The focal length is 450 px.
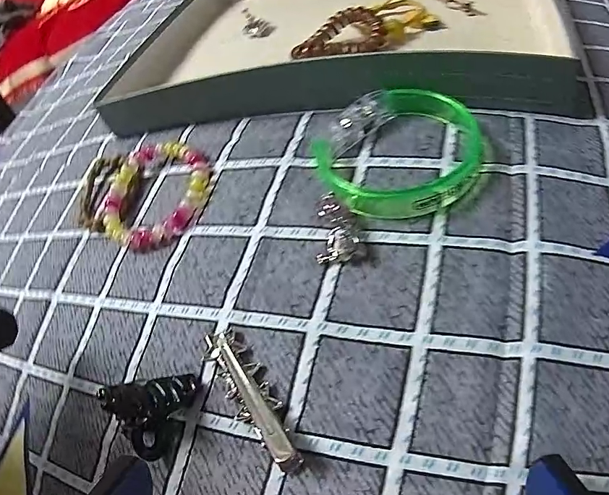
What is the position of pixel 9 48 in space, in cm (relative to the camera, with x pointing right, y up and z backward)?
(-114.1, 84.1, -133.5)

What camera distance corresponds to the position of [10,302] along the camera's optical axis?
0.793ft

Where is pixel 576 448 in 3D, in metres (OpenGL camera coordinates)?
(0.087, -0.060, -0.112)

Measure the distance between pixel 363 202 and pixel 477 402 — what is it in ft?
0.298

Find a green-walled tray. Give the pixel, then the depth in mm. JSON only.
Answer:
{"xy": [349, 85], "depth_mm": 222}

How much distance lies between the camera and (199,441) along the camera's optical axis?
152 mm

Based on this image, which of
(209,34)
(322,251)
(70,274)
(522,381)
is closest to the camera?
(522,381)

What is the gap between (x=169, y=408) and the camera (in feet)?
0.497

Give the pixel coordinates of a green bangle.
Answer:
(408, 158)

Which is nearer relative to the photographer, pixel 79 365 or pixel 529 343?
pixel 529 343

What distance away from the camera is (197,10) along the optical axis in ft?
1.203

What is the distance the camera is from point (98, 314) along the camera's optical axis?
206 mm

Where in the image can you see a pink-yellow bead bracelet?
(153, 195)

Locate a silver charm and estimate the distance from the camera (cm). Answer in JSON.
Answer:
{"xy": [339, 239], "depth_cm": 18.2}

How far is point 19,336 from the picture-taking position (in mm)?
221

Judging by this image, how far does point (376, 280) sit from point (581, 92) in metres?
0.164

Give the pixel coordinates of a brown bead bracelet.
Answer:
(341,29)

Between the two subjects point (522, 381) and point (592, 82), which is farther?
point (592, 82)

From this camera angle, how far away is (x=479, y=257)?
16.2 cm

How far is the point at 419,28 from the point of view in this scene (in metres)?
0.266

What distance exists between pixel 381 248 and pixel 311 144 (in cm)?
7.8

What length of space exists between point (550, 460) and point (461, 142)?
152mm

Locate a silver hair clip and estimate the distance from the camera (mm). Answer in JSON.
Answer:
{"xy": [251, 401], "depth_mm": 151}
